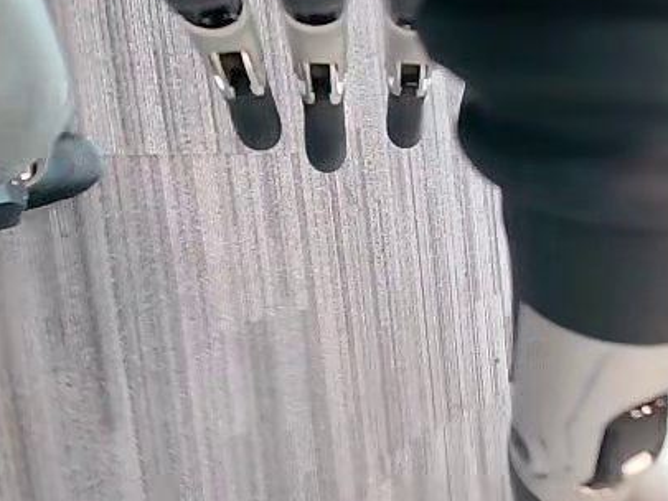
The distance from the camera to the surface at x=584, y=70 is 5 cm.
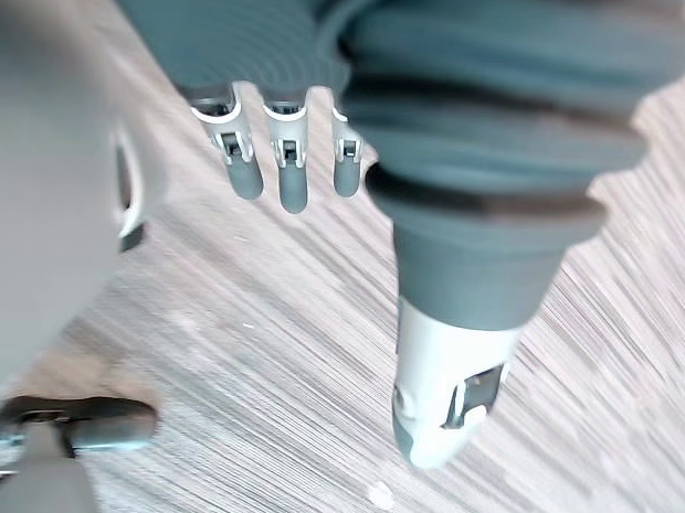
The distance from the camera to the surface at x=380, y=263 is 66 cm.
